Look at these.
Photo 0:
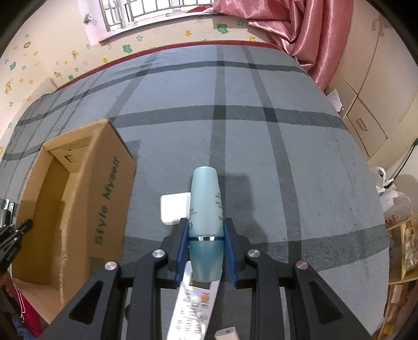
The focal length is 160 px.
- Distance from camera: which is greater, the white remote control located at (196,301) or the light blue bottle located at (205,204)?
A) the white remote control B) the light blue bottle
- A
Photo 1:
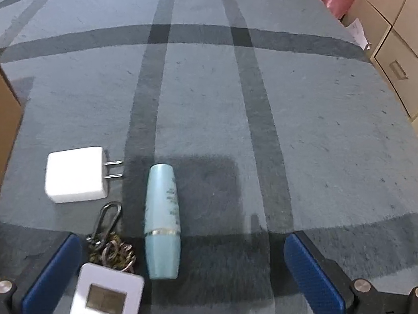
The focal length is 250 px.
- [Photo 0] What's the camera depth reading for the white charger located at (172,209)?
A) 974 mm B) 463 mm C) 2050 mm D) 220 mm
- D
